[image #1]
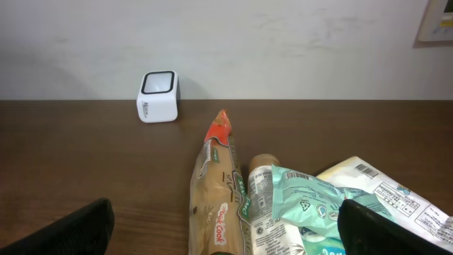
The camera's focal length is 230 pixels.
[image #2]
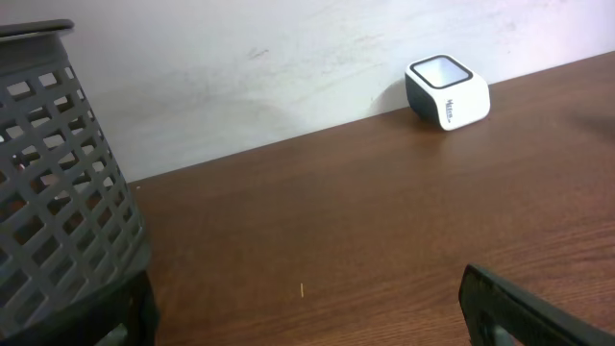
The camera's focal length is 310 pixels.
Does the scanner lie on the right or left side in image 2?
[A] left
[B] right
B
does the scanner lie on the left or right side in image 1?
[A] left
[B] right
A
